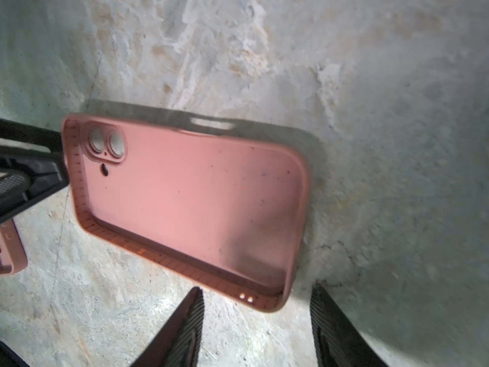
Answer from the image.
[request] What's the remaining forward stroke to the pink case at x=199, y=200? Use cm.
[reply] 3.1 centimeters
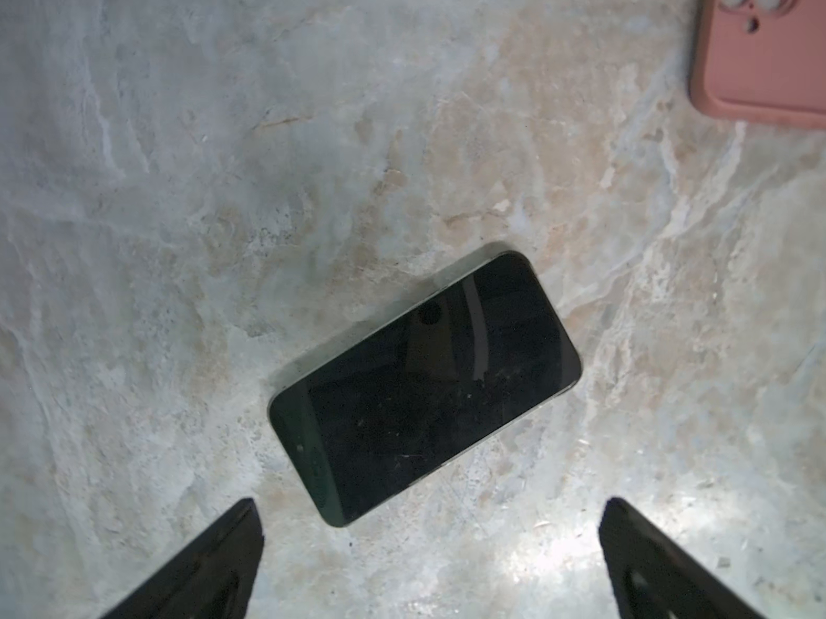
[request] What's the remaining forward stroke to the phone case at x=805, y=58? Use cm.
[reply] 14.2 centimeters
